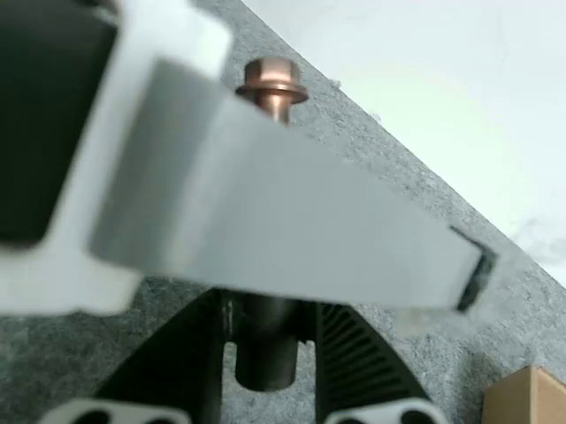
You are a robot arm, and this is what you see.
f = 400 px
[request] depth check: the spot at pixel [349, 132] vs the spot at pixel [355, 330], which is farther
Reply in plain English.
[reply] Looks like the spot at pixel [349, 132].
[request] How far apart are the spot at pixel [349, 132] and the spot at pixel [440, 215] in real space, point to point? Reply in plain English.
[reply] approx 12.4 centimeters
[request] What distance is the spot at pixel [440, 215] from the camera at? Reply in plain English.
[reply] That's 38.8 centimeters.
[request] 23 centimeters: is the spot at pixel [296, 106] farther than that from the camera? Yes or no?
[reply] yes
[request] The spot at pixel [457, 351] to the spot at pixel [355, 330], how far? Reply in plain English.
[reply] The distance is about 21.3 centimeters.
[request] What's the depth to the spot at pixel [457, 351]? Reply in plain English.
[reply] Roughly 27.6 centimeters from the viewpoint.
